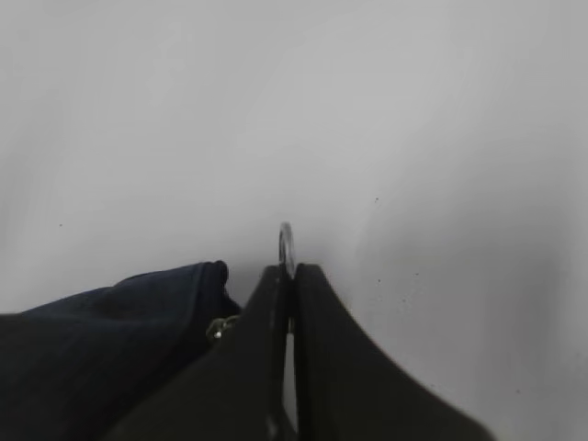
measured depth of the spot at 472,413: 18.8 cm.
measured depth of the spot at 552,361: 18.8 cm.
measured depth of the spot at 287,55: 29.9 cm.
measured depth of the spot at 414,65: 26.9 cm.
